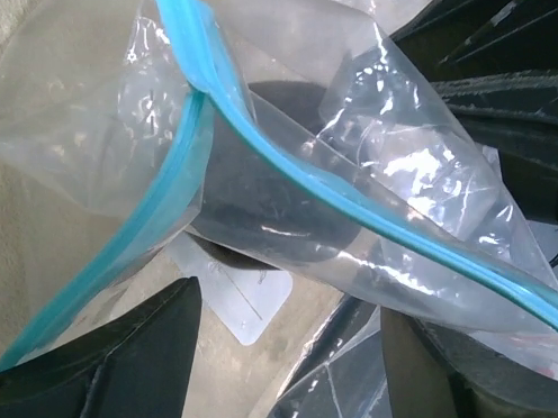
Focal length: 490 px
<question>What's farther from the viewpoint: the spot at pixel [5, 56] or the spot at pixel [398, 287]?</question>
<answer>spot at pixel [5, 56]</answer>
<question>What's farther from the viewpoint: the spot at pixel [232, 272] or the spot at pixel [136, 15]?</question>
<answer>spot at pixel [232, 272]</answer>
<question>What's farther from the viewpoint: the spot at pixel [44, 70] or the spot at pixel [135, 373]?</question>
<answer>spot at pixel [44, 70]</answer>
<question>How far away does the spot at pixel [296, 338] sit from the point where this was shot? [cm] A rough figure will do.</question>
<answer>25</answer>
